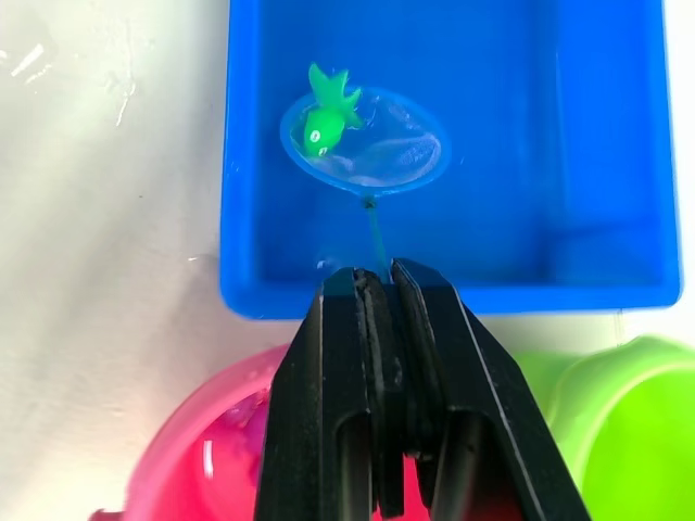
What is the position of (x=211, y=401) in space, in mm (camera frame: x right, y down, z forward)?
(-51, 53, 158)

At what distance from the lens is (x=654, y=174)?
0.600ft

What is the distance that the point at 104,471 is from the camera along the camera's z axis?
0.182 m

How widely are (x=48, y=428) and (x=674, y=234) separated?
278 mm

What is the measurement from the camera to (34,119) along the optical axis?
0.186 meters

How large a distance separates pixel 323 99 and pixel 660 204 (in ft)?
0.500

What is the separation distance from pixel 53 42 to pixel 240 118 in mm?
109

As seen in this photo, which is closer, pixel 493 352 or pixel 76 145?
pixel 493 352

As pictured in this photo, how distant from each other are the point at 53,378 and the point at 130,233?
69 millimetres

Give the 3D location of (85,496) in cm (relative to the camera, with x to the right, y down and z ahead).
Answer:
(-11.2, 10.2, 17.9)

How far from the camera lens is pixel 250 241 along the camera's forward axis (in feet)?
0.531

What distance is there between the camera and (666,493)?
0.589 ft

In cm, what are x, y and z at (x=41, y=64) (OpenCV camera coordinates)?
(-13.8, -8.7, 18.9)

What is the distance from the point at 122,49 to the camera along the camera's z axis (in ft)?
0.646

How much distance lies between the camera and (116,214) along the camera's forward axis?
19.0cm

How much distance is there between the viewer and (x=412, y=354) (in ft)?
0.213

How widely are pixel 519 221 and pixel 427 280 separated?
6.70 inches

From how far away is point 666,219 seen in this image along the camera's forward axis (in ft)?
0.585

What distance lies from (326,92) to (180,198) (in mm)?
81

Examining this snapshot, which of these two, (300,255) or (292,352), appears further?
(300,255)
